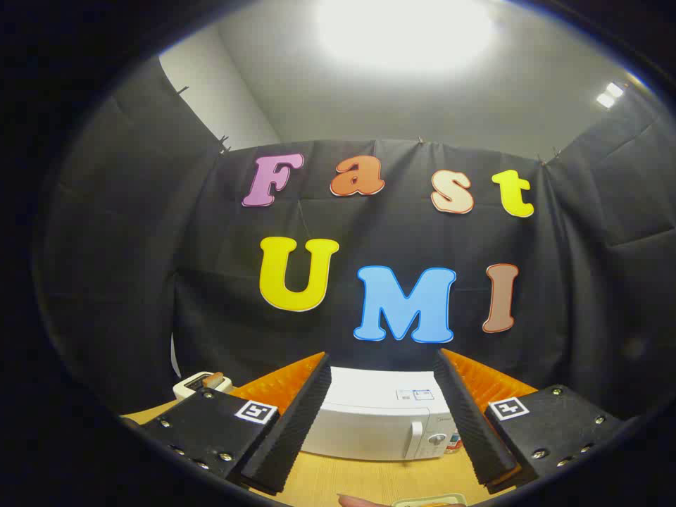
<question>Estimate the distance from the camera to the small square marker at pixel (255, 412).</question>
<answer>Approximately 6.7 cm</answer>
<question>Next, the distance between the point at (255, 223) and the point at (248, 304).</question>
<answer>Approximately 34.9 cm</answer>
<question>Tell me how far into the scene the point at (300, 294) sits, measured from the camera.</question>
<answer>Approximately 74.2 cm</answer>
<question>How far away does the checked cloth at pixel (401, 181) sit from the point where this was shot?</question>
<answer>The camera can't see the checked cloth from here.</answer>
